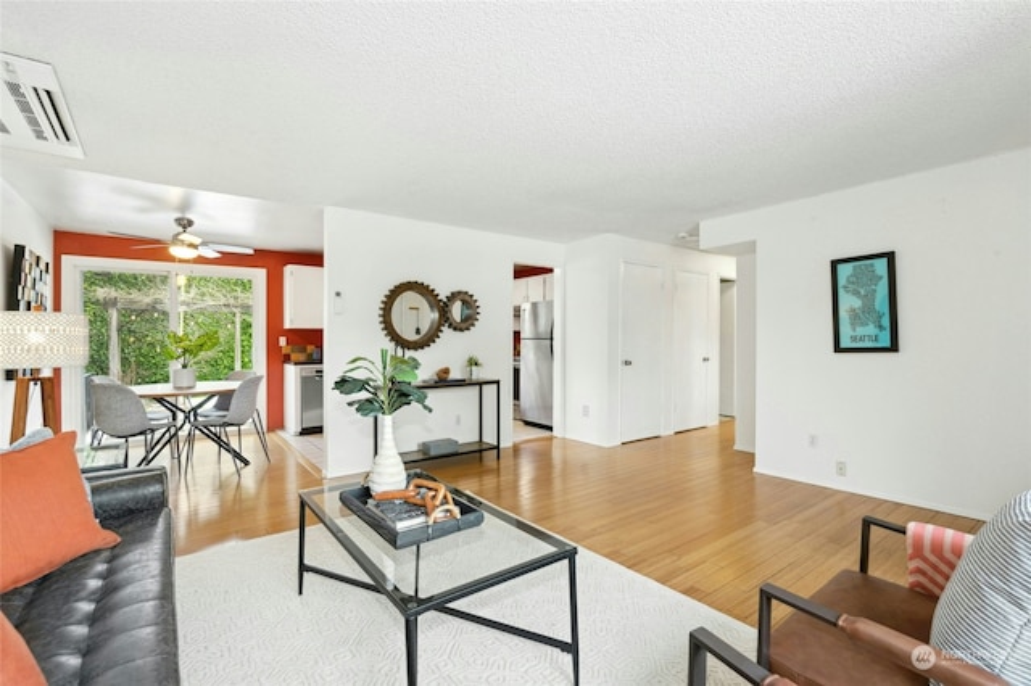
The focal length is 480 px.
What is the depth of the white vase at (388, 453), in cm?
212.5
